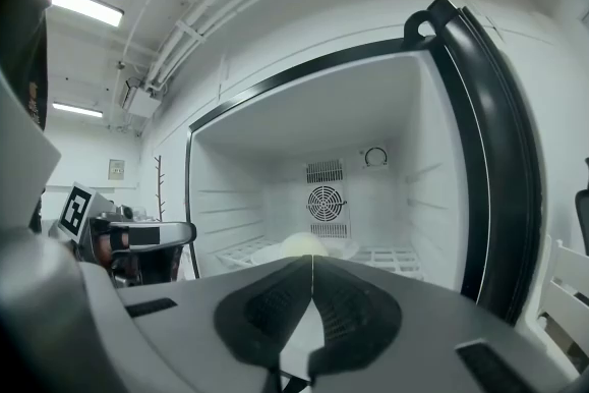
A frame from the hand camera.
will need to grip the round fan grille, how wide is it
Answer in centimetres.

About 8.1 cm

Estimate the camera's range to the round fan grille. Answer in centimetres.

About 34.1 cm

